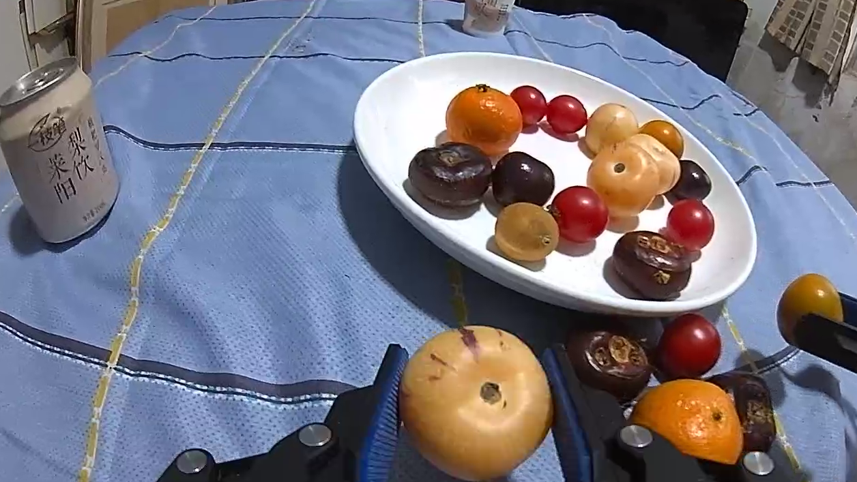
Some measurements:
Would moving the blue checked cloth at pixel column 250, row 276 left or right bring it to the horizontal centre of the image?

right

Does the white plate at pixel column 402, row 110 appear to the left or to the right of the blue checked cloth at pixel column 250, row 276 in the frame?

right

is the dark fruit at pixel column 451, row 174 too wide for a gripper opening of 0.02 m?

yes

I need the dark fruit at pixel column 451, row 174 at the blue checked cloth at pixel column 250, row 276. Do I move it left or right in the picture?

left

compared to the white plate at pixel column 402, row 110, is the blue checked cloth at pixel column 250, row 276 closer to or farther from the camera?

closer

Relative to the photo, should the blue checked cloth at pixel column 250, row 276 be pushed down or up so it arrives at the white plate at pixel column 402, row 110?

up

